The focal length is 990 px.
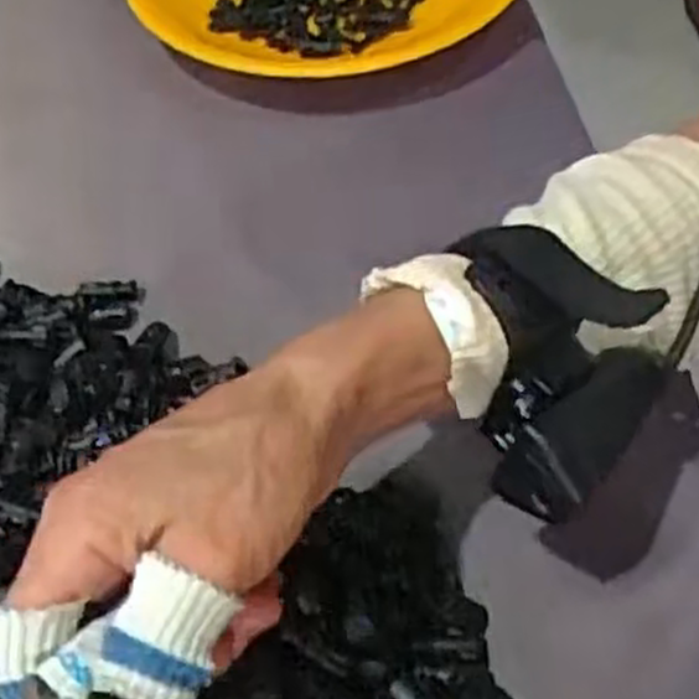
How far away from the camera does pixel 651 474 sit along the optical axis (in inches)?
16.03

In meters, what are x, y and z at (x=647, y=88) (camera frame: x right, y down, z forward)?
(0.422, -0.370, 1.387)

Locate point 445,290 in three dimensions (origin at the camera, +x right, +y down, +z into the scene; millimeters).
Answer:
(30, -19, 313)

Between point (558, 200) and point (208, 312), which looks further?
point (208, 312)

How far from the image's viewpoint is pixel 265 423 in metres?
0.274

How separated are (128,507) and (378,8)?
412 mm

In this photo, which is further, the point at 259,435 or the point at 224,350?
the point at 224,350

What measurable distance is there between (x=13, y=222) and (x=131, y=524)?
1.017ft

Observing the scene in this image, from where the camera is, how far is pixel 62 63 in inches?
22.68

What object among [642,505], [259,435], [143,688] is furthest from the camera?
[642,505]

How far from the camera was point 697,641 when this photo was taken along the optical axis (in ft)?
1.242

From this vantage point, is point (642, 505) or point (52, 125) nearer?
point (642, 505)

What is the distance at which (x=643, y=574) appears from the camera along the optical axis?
390 millimetres

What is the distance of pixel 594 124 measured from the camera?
4.613 ft

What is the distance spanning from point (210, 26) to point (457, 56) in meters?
0.155

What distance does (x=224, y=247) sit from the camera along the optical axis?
0.554m

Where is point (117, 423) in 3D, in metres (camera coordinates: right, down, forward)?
(-0.096, 0.030, 0.410)

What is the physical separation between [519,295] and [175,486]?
12.7 centimetres

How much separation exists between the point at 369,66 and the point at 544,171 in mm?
151

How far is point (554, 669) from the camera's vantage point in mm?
375

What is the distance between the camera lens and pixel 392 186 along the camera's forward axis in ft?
1.891

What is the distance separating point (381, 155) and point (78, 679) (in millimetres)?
376

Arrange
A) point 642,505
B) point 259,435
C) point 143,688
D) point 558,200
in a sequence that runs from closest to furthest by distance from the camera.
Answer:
point 143,688
point 259,435
point 558,200
point 642,505
